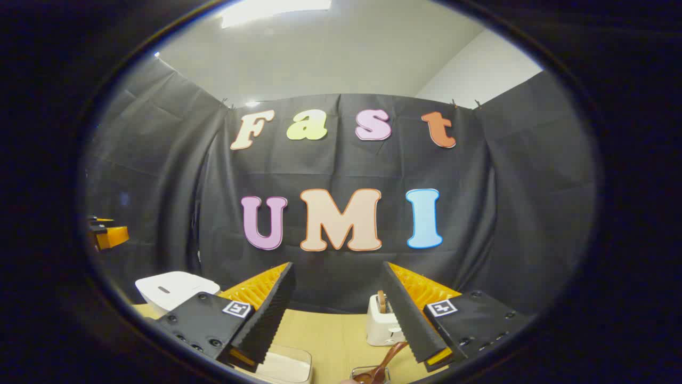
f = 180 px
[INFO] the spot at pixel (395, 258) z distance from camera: 69 cm
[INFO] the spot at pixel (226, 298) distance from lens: 7 cm
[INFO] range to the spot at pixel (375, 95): 86 cm
